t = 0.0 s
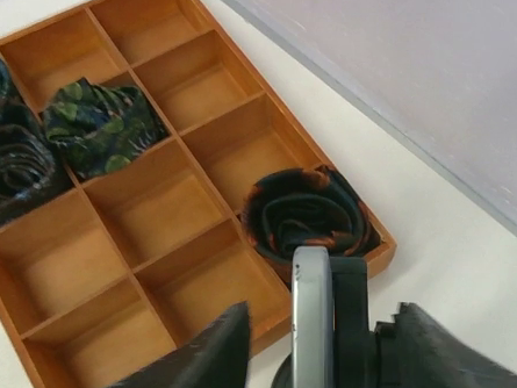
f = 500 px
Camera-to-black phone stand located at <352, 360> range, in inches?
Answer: 5.7 inches.
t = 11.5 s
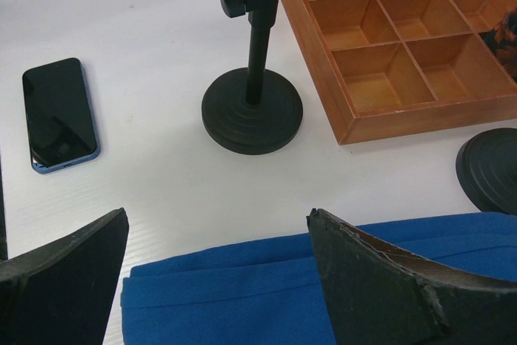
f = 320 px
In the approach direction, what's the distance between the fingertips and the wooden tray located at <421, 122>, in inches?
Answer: 6.8 inches.
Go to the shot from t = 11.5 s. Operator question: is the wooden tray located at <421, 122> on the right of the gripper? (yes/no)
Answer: Yes.
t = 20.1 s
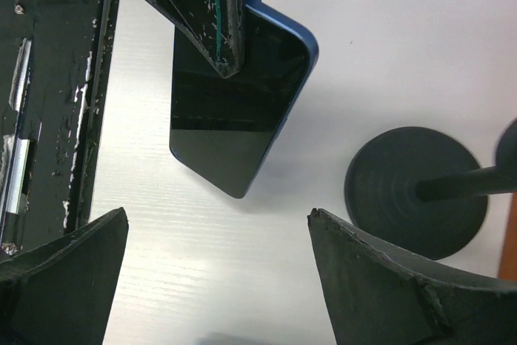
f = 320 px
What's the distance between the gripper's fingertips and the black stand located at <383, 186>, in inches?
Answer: 6.8 inches.
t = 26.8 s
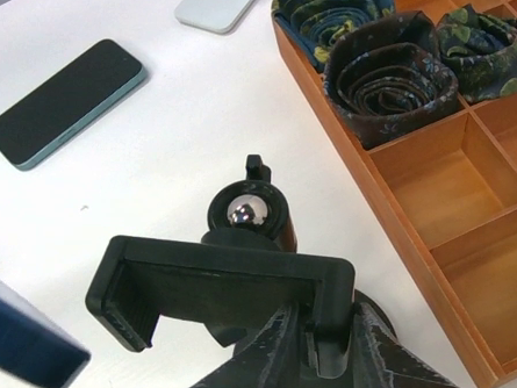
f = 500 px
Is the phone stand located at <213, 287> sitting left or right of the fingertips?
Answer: Left.
